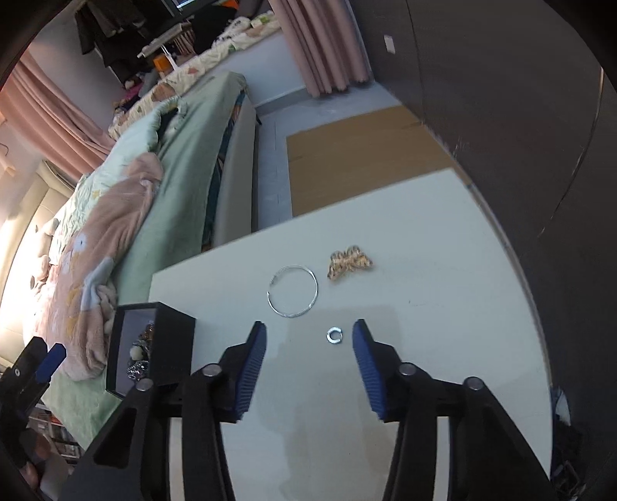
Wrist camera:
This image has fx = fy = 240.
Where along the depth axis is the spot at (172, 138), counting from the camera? Looks like 63.7 centimetres.
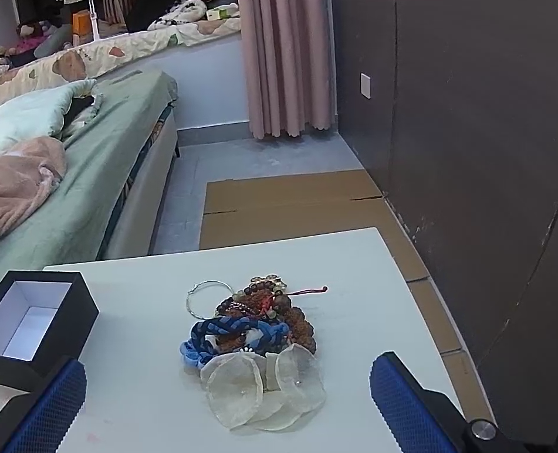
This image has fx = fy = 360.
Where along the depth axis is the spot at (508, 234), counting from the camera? Looks like 63.4 centimetres.
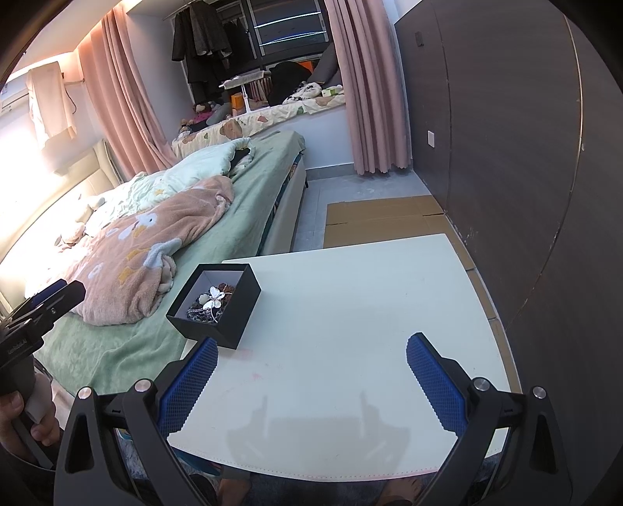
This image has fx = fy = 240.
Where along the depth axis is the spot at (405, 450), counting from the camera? Looks like 17.7 centimetres.
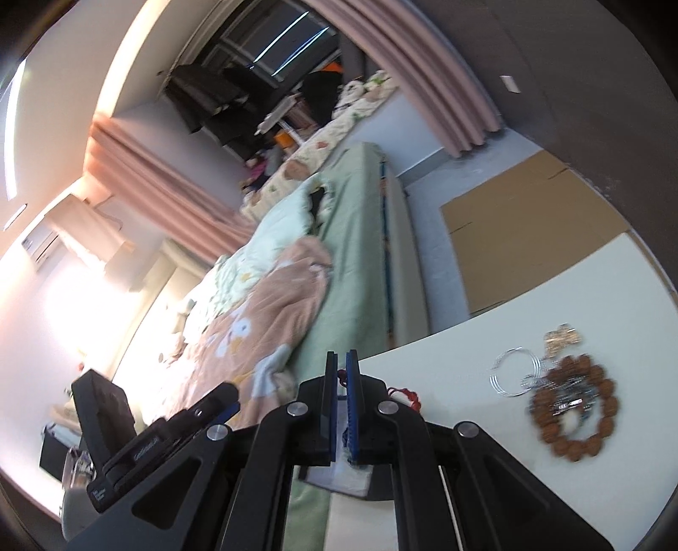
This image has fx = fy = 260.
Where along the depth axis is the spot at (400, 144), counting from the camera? Looks like 143.3 centimetres.
